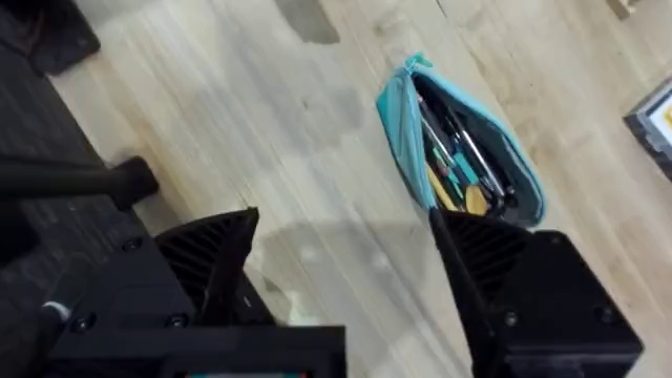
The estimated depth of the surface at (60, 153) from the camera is 120 centimetres.
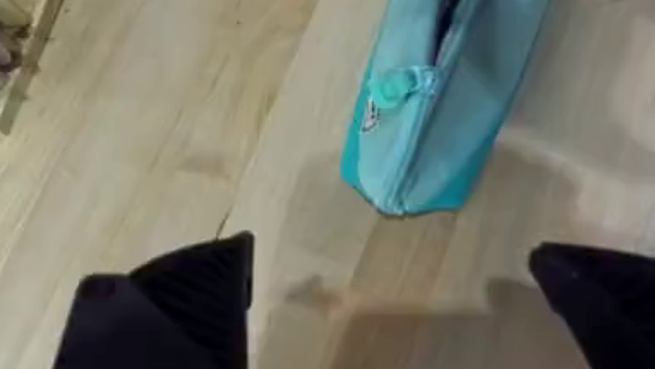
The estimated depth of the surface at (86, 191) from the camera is 42 centimetres.
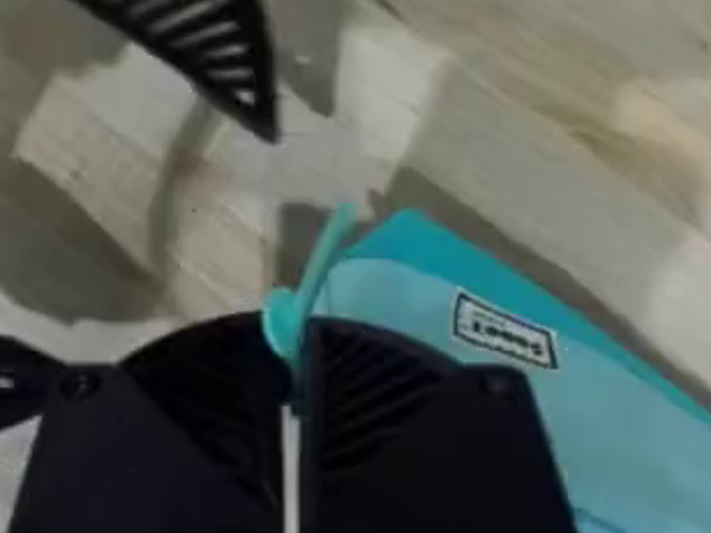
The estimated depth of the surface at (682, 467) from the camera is 23 centimetres.
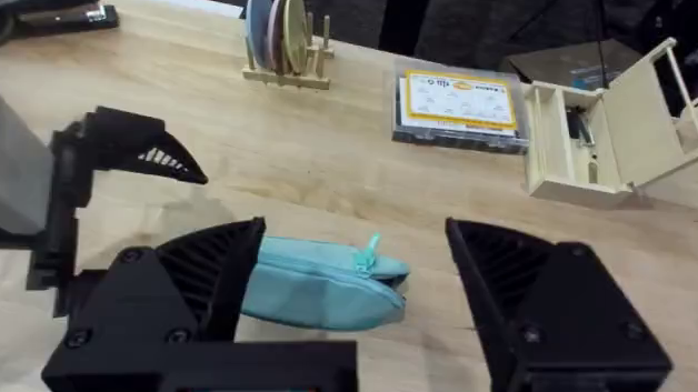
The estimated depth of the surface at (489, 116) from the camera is 58 centimetres.
